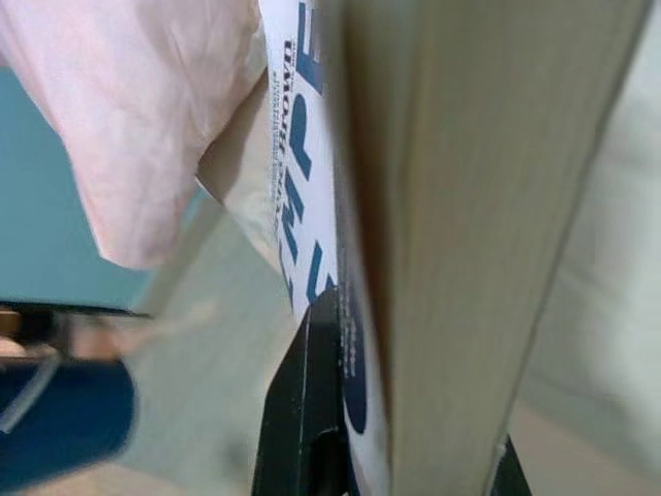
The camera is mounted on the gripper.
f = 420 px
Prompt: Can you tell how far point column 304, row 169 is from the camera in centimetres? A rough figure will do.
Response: 14

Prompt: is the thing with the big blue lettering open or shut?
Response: it's shut.

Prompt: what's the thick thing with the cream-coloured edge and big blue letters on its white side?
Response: a book

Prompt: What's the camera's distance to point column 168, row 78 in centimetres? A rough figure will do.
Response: 21

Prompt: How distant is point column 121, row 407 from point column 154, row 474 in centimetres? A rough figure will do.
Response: 17

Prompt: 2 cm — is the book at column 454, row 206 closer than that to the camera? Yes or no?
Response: No

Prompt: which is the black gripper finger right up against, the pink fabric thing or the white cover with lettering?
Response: the white cover with lettering

